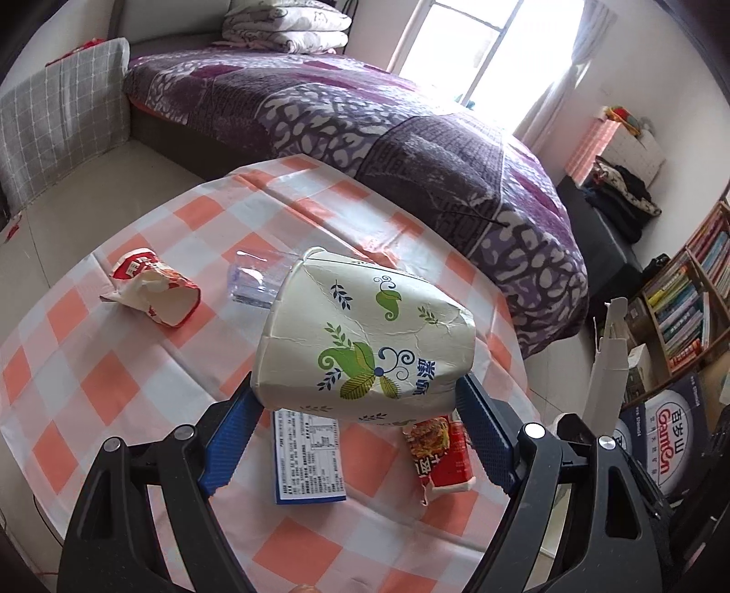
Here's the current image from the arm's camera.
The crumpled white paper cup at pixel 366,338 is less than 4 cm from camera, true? nope
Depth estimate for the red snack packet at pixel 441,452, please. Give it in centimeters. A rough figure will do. 21 cm
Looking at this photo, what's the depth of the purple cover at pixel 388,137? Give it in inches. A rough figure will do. 19 in
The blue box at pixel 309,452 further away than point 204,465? yep
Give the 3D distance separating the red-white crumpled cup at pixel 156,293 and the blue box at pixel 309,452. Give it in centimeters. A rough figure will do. 19 cm
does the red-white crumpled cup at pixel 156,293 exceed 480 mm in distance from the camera nope
